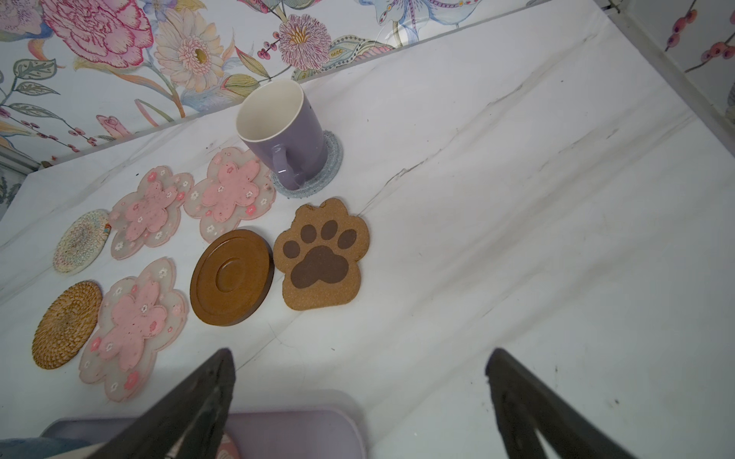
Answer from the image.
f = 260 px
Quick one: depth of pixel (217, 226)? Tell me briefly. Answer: 0.358 m.
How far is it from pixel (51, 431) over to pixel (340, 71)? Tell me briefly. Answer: 0.569 m or so.
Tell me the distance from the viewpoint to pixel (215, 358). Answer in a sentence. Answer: It's 0.086 m away.
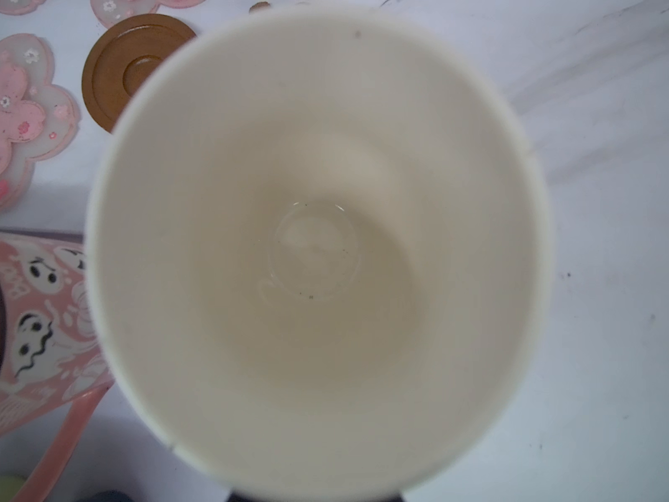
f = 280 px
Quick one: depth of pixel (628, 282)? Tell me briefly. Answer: 0.230 m.
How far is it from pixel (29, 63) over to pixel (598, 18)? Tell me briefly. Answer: 0.504 m or so.
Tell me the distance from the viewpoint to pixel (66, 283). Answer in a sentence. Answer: It's 0.122 m away.
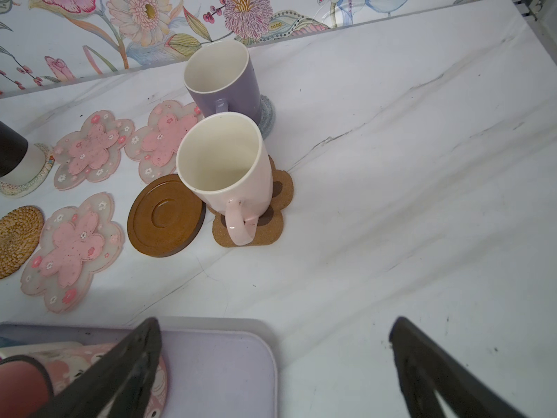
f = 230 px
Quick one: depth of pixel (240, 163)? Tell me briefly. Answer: 0.262 m.
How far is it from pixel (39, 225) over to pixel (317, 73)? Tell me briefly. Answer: 0.487 m or so.
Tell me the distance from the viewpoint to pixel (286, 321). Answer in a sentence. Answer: It's 0.247 m away.
